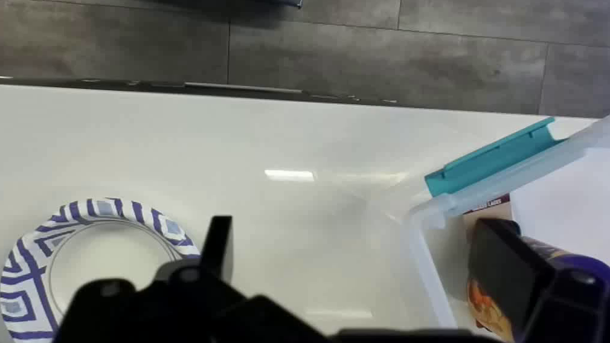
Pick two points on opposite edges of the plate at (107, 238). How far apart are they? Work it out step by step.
Actual span ~ 13.8 cm
Edge pixels: (2, 315), (160, 212)
Span in the image = sqrt((160 - 2)**2 + (315 - 212)**2) = 189 px
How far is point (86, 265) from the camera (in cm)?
36.0
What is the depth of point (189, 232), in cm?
36.8
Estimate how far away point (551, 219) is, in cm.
40.4
